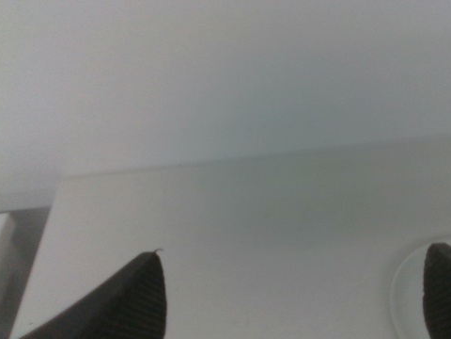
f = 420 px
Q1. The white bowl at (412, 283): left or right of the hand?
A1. right

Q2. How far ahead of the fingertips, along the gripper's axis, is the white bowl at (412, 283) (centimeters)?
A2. 30.4

